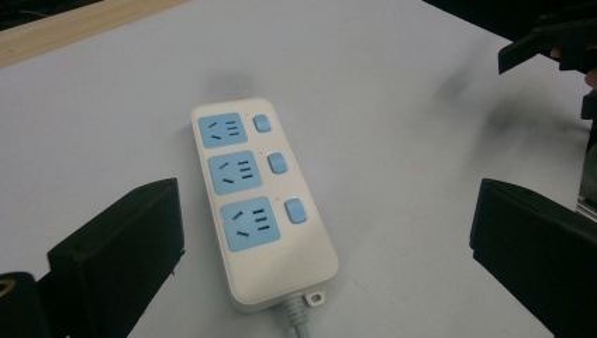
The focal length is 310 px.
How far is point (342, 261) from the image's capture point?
0.229 meters

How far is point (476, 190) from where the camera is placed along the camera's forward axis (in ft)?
0.945

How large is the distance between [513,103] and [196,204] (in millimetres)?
389

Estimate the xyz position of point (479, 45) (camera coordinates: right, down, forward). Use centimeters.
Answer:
(26.6, -18.2, 44.6)

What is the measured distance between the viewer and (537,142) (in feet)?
1.121

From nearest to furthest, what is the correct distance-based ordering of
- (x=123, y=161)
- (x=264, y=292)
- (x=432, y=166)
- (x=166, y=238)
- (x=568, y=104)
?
(x=166, y=238), (x=264, y=292), (x=123, y=161), (x=432, y=166), (x=568, y=104)

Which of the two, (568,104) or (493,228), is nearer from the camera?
(493,228)

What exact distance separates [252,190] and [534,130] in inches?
13.44

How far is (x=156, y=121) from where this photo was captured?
0.277 meters

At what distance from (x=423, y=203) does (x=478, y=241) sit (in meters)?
0.195

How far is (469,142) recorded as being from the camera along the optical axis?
1.065ft

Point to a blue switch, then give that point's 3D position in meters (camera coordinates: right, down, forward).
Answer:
[278,164], at (-0.016, -0.004, 0.234)

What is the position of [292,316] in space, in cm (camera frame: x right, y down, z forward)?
(-0.4, 8.9, 18.5)

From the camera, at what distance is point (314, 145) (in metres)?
0.289

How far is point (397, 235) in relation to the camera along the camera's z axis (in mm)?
248

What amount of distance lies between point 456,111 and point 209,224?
0.977 feet

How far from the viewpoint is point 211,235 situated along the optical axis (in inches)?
8.83

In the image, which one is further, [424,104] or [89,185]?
[424,104]
